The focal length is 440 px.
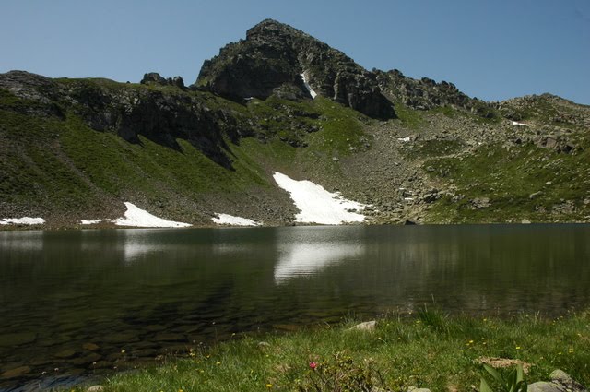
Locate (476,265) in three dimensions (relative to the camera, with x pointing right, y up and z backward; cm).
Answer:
(1677, -640, -4050)

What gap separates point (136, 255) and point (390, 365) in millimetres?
42362

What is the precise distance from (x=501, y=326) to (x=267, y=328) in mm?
9468

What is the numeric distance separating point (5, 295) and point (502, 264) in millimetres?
39568

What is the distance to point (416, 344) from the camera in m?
12.1

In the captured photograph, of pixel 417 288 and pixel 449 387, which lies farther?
pixel 417 288

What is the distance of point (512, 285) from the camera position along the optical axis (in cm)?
2978

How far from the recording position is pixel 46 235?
3027 inches

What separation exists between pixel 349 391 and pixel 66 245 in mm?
59734

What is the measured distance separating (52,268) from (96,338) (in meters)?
23.7

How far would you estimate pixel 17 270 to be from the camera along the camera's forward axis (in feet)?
119

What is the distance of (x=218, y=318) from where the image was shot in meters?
21.3

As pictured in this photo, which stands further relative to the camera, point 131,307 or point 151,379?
point 131,307

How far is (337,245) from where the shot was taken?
63.4 metres

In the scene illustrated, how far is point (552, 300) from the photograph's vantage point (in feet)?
81.9

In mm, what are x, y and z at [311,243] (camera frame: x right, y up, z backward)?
(2544, -7413, -69000)

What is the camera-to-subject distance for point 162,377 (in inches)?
441

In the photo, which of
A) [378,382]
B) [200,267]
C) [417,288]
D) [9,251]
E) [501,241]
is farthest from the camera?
[501,241]

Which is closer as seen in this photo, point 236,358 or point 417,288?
point 236,358

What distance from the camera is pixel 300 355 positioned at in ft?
38.8

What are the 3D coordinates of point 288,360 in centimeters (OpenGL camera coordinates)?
(-18, -428, -1141)

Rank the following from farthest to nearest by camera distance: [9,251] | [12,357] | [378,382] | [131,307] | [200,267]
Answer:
1. [9,251]
2. [200,267]
3. [131,307]
4. [12,357]
5. [378,382]

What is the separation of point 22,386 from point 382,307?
1679 cm
